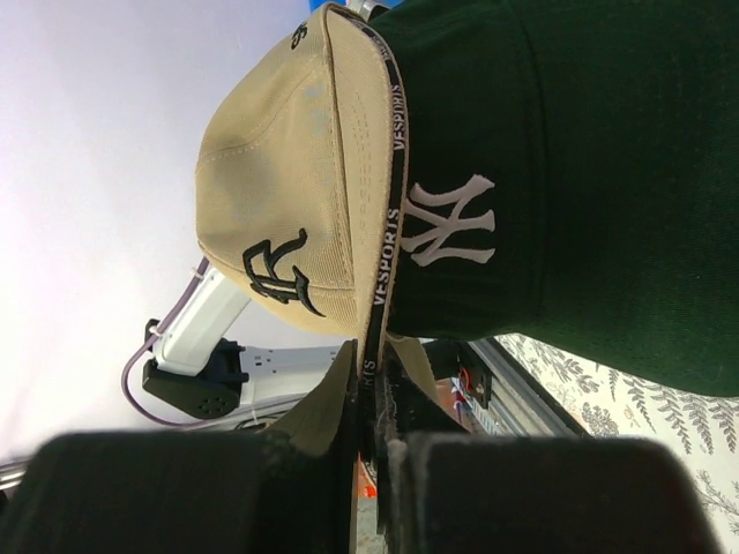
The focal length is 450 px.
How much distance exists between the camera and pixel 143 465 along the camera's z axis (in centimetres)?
3.3

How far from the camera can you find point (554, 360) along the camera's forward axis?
46.7 centimetres

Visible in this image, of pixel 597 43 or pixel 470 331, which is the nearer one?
pixel 597 43

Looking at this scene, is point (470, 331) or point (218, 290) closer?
point (470, 331)

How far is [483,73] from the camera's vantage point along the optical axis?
16.4 cm

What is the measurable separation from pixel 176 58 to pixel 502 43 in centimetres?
73.2

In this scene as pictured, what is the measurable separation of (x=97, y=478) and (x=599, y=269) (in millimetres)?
180

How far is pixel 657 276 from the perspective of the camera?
0.166m

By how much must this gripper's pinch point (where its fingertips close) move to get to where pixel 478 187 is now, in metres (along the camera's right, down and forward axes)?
(0.040, -0.054, 0.018)

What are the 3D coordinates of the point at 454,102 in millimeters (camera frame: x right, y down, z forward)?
(30, -66, 165)

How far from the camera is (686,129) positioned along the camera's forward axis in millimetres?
151

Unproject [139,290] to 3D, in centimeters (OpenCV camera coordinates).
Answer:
(-45.1, 1.5, 86.5)

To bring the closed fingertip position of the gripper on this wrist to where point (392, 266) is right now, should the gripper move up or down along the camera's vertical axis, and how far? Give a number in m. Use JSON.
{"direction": "up", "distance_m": 0.023}

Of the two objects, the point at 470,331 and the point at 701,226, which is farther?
the point at 470,331

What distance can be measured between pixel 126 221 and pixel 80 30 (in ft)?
0.993

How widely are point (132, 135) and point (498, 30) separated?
0.763 meters

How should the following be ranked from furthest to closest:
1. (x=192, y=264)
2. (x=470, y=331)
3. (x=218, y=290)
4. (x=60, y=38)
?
(x=192, y=264)
(x=60, y=38)
(x=218, y=290)
(x=470, y=331)

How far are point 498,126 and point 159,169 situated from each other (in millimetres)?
767

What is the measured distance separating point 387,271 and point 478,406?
62.0 cm

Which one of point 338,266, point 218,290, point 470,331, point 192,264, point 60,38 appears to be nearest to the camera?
point 338,266

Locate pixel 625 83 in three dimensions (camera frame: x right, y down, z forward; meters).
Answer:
(0.088, -0.070, 0.156)

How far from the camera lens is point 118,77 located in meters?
0.721

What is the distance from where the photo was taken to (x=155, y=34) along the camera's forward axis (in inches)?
27.96

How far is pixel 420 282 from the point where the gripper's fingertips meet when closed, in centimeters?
4.1

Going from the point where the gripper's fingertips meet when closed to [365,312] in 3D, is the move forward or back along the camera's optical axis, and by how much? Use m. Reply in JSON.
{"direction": "back", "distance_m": 0.034}

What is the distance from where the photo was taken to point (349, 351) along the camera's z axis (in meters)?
0.121

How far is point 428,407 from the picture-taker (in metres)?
0.084
